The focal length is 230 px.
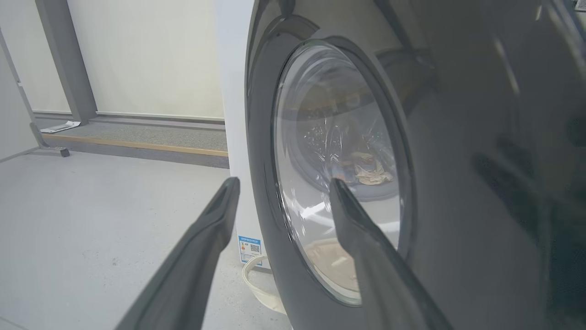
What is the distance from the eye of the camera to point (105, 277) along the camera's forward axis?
69.6 centimetres

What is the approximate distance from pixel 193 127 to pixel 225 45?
4.557 feet

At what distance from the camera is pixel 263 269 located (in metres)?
0.71

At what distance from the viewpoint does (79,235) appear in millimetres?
856

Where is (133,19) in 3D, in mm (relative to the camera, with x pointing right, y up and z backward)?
(-1005, 891, -1393)

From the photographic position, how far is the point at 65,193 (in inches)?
43.71

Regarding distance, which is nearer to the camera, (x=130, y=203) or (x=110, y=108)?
(x=130, y=203)

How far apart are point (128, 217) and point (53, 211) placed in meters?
0.38

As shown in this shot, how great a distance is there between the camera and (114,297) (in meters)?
0.64

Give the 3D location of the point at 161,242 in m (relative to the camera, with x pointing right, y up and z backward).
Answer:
(-0.490, -0.314, -0.839)

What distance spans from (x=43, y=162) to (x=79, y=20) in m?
0.98

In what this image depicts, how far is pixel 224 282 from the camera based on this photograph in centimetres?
69.0

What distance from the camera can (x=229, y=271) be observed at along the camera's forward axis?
2.377ft

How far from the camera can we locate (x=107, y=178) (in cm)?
124.3

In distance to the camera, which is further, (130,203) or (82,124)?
(82,124)

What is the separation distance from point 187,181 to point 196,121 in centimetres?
61.6

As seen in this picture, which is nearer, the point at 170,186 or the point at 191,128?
the point at 170,186
